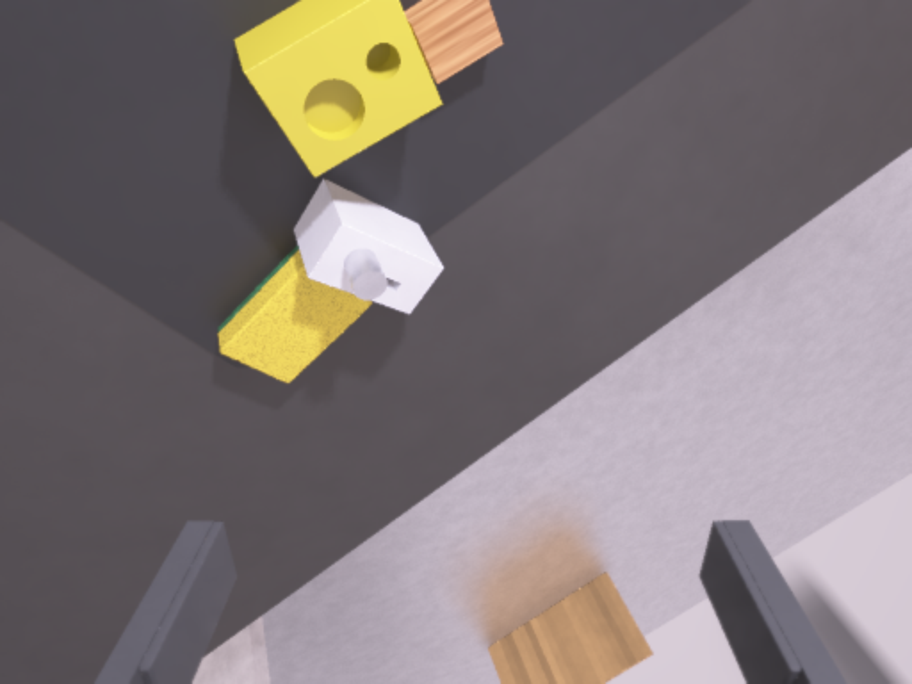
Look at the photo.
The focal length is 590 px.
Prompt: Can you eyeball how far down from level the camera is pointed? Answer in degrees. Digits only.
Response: 43

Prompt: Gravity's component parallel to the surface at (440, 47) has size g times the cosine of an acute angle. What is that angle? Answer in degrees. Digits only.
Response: 90

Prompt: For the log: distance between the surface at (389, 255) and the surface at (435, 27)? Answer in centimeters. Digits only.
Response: 14

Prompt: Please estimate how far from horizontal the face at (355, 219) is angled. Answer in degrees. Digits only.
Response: 89

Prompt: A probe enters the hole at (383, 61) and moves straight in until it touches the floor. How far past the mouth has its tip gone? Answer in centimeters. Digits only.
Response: 2

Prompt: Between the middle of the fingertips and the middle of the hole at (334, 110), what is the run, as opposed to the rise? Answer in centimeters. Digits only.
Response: 5

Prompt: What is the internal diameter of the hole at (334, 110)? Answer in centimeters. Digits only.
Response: 3

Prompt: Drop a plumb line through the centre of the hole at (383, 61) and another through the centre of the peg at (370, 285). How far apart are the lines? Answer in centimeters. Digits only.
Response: 13

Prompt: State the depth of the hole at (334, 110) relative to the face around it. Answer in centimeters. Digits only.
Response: 1

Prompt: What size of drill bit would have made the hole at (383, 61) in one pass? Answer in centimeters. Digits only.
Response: 2

